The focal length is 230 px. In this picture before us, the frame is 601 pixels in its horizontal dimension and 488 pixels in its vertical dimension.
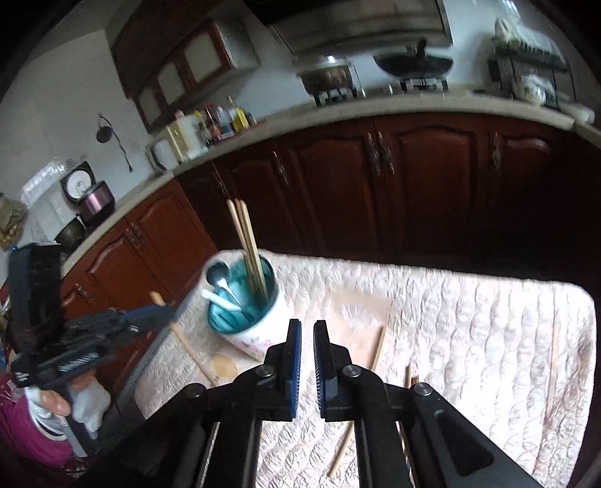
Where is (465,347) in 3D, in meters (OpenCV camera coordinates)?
(0.224, 0.115, 0.250)

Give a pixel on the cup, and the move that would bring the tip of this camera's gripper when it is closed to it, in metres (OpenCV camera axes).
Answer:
(247, 313), offset (-0.092, 0.041, 0.227)

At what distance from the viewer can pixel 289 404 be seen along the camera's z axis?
61mm

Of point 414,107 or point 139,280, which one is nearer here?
point 414,107

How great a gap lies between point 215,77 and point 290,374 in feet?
4.845

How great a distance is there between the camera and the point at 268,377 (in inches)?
2.74

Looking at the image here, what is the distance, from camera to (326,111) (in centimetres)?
65.7

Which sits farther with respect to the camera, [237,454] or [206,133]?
[206,133]

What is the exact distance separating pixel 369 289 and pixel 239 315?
209mm

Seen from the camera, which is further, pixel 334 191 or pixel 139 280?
pixel 139 280

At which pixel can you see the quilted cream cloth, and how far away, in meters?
[469,318], 0.261 meters

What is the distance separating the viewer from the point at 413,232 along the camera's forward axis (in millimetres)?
869

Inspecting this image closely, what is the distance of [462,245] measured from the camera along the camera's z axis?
797mm

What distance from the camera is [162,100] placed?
1.103 meters

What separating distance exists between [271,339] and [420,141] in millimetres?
734

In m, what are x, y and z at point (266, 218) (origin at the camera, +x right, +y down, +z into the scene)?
(-0.198, -0.240, 1.167)

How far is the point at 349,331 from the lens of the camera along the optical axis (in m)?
0.347

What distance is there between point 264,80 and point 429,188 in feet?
3.903

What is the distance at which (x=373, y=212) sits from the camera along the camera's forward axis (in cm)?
89.6
